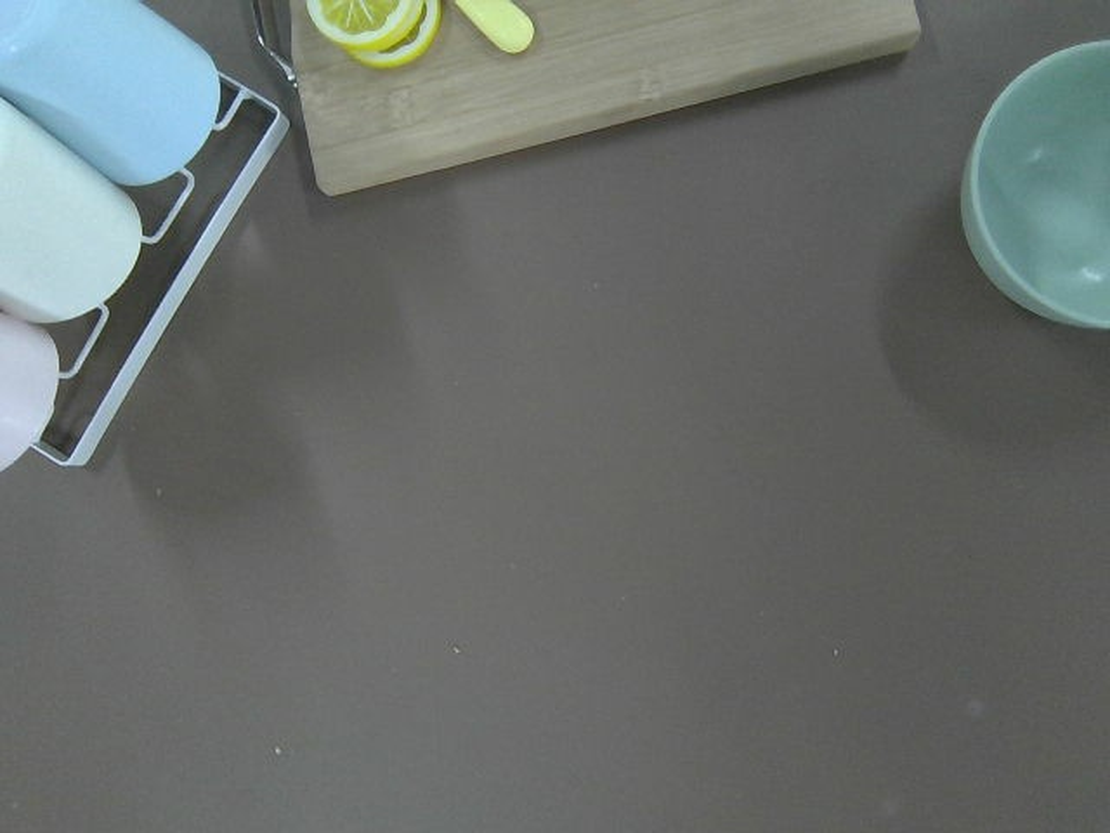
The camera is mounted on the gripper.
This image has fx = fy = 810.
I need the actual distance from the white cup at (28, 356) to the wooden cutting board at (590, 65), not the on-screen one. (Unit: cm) approx. 30.7 centimeters
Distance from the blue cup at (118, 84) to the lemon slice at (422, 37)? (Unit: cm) approx. 16.1 centimeters
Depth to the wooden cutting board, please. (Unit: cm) approx. 43.3 centimeters
